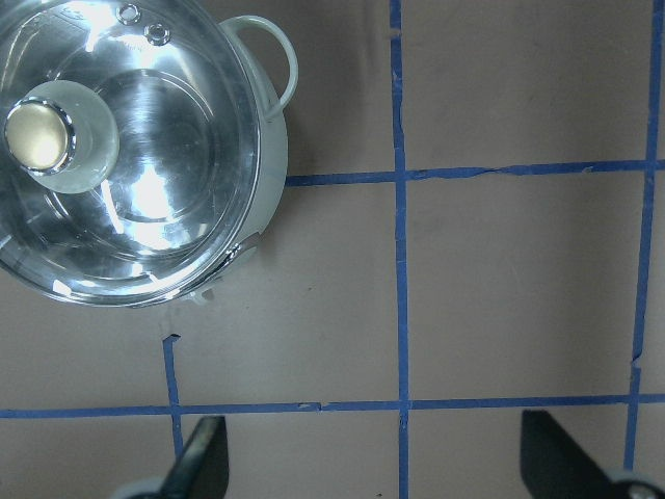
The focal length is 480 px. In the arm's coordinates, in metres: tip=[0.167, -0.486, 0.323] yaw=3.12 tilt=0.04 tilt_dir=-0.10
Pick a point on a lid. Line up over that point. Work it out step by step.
Lid: at (147, 56)
Where the gripper would land: (360, 272)
Gap right in the image ≈ -0.160 m
Gap up in the image ≈ 0.184 m
Image right, in the arm's axes = (cos(yaw), sin(yaw)) = (cos(3.12), sin(3.12)) = (-1.000, 0.022)
Image up, in the arm's axes = (-sin(yaw), cos(yaw)) = (-0.022, -1.000)
Move = gap right × image right + gap up × image up = -0.160 × (-1.000, 0.022) + 0.184 × (-0.022, -1.000) = (0.156, -0.188) m
Target = tip + move = (0.167, -0.486) + (0.156, -0.188) = (0.323, -0.674) m
Distance to move = √(0.156² + (-0.188)²) = 0.244 m
Lined up before the move (within 0.02 m)? 0.244 ≥ 0.02, so no
